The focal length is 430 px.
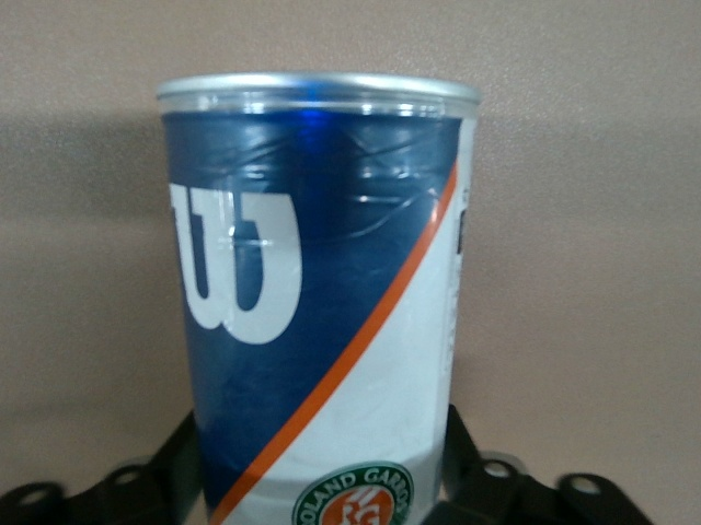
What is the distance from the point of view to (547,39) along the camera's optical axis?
0.136m

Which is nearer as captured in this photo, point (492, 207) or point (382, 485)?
point (382, 485)

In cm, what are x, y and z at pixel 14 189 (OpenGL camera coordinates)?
(-11.2, 2.5, -13.9)

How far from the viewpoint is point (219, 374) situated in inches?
4.06

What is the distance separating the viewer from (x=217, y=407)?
0.348 ft

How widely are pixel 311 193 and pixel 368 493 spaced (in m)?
0.079

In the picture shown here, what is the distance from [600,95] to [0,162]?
199mm

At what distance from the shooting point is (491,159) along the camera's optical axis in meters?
0.145

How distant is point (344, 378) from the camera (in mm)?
100

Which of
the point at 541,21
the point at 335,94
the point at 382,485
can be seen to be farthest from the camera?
the point at 541,21

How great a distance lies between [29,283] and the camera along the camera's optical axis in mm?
148

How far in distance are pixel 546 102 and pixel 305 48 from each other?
8.1 centimetres

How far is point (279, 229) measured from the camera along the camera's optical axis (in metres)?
0.089

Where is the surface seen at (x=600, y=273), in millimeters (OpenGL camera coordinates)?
(94, -4, -160)

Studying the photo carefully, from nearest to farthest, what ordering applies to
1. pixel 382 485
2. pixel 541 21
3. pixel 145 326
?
pixel 382 485 → pixel 541 21 → pixel 145 326

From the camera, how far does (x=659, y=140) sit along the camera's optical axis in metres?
0.147

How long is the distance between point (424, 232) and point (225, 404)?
64 millimetres

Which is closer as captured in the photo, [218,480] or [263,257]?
[263,257]

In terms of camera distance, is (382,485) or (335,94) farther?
(382,485)

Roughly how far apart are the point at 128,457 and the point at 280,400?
11.2cm

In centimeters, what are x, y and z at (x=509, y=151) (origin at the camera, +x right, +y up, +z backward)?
(5.4, 3.9, -14.5)

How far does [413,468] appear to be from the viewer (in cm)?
11.4

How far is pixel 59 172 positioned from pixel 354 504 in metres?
0.138
